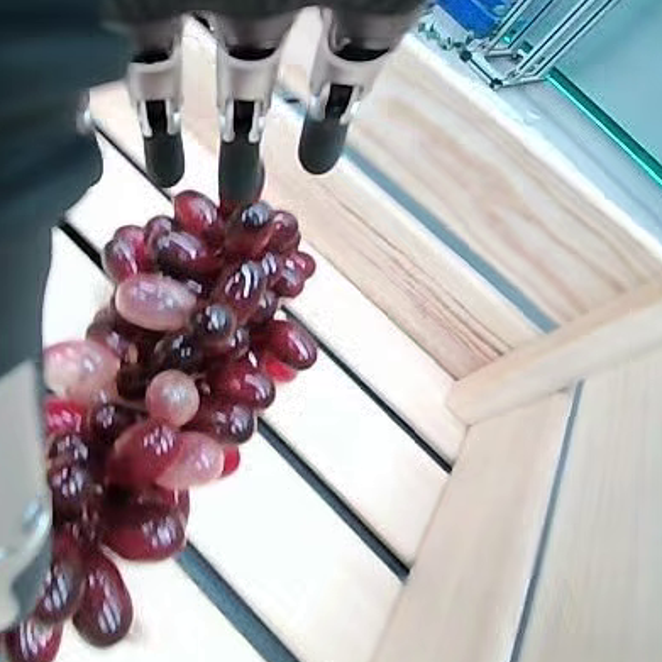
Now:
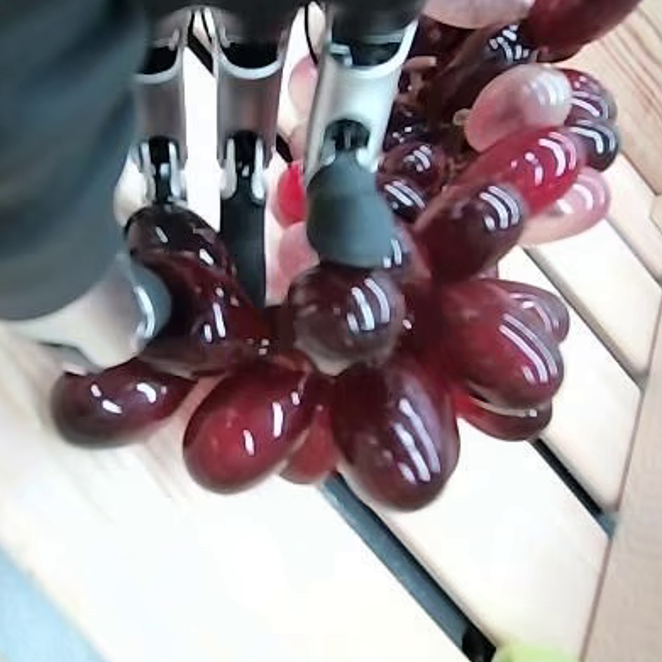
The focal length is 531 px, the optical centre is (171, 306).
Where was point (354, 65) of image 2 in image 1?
on the gripper
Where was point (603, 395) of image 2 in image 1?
[360, 593]
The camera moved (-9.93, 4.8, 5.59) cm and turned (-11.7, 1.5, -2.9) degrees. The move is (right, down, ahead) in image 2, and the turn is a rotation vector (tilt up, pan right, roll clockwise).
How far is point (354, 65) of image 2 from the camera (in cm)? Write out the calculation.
Match in image 1: it moves with the camera, so can't triangulate
Estimated depth ≈ 10.1 cm
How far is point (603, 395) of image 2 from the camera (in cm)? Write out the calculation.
Match in image 1: (360, 593)
Lens distortion: small
With the camera's turn undone = (360, 593) rotated by (11.7, -1.5, 2.9) degrees = (319, 471)
Shift in x = 319 - 603 = -284 px
Pixels from centre = 319 - 171 = 148 px
Depth = (focal length · move right - pixels from centre · move ahead) / shift = (531 · (-9.93) - 148 · 5.59) / (-284) = (-5272.83 - 827.32) / (-284) = -6100.15 / (-284) = 21.5 cm
